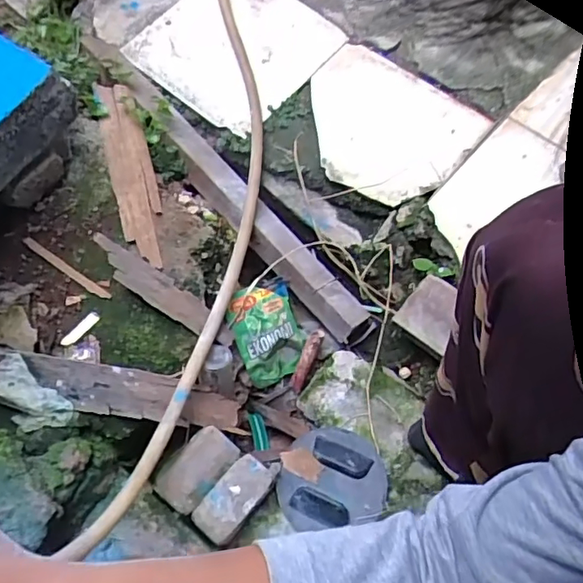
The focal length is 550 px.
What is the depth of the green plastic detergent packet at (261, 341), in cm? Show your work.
Opposite edges: (242, 289), (279, 381)
Actual span: about 14.7 cm
Apparent span = sqrt((279 - 242)^2 + (381 - 289)^2) = 99 px
Distance from the camera = focal length * actual span / apparent span = 550 * 14.7 / 99 = 81.7 cm
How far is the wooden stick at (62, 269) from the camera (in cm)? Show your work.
Opposite edges: (23, 239), (108, 299)
Actual span: about 14.3 cm
Apparent span = sqrt((108 - 23)^2 + (299 - 239)^2) = 104 px
Distance from the camera = focal length * actual span / apparent span = 550 * 14.3 / 104 = 75.6 cm
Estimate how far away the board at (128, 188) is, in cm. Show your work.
Opposite edges: (115, 84), (156, 268)
Actual span: about 28.1 cm
Apparent span = sqrt((156 - 115)^2 + (268 - 84)^2) = 189 px
Distance from the camera = focal length * actual span / apparent span = 550 * 28.1 / 189 = 81.8 cm
